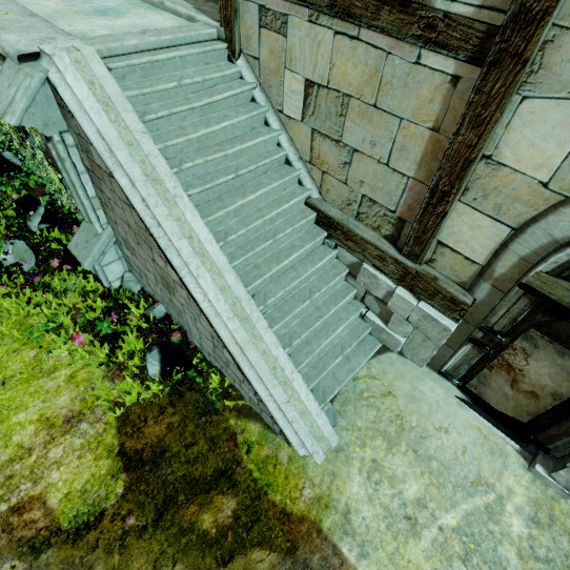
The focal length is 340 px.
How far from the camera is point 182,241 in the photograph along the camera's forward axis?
4291mm

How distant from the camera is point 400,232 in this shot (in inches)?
190

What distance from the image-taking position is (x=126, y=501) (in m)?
4.45

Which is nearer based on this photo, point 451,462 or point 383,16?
point 383,16

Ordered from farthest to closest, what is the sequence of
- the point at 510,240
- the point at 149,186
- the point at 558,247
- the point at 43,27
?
the point at 43,27 > the point at 149,186 > the point at 510,240 > the point at 558,247

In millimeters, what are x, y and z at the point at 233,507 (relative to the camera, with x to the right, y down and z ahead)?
(-653, 2892, 4451)

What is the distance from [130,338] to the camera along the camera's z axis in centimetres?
562

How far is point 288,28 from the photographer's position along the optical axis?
4400 mm

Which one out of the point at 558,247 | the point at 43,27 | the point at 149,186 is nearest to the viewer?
the point at 558,247

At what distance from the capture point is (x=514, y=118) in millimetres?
3129

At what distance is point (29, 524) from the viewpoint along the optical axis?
4.27 m

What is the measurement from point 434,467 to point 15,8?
9.02m

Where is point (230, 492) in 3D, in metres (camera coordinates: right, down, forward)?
(-0.71, 2.76, 4.55)

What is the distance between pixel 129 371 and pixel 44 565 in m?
2.33

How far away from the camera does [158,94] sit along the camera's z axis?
4.66m

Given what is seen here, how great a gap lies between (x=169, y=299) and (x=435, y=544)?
5.00 metres

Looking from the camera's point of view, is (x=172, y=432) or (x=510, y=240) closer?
(x=510, y=240)

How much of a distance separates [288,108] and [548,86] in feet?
11.0

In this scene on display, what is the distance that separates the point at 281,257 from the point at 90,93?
10.1 feet

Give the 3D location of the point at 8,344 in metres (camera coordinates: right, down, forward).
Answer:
(-4.47, 0.96, 5.70)

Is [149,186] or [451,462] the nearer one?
[149,186]

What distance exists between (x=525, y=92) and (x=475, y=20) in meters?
0.79

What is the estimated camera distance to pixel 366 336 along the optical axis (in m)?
5.96
